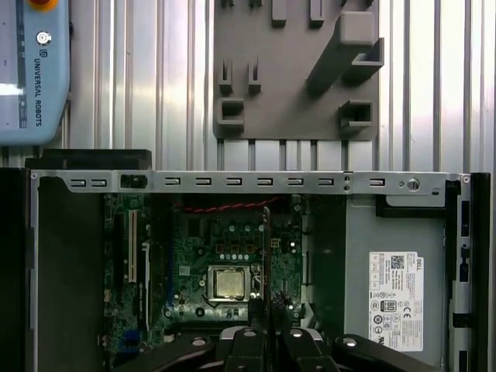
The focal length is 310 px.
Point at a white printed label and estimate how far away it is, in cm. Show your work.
Pixel: (395, 297)
Opposite edges: (369, 301), (423, 301)
Size in pixels = 423 - 369 = 54 px
True size ≈ 4.2 cm
Depth = focal length * true size / size in pixels = 310 * 4.2 / 54 = 24.1 cm
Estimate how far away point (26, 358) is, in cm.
22.6
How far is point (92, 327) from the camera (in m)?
0.349
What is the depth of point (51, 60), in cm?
35.5
